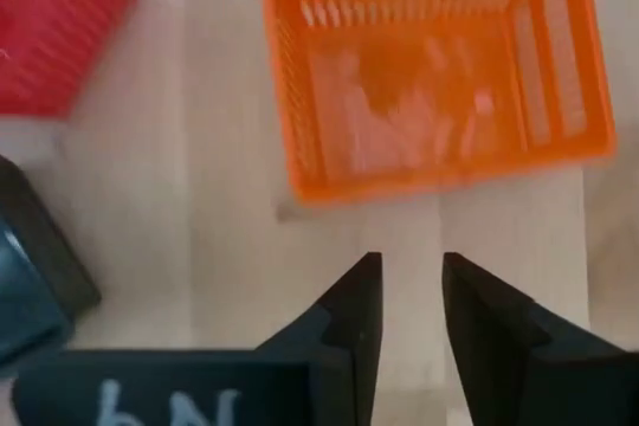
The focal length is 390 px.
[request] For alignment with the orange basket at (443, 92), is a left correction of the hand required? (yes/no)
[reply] No
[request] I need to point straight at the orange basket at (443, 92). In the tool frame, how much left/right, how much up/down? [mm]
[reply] It's 27 mm right and 43 mm up in the gripper's frame.
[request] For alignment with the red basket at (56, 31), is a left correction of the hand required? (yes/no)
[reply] Yes
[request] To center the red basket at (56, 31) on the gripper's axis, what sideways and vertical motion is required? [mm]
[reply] In the gripper frame, pointing the fingers straight at the red basket at (56, 31) calls for a shift of 148 mm left and 72 mm up.
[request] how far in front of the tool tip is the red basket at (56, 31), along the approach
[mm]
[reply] 84 mm more.
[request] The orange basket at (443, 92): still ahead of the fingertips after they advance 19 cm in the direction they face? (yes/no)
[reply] No
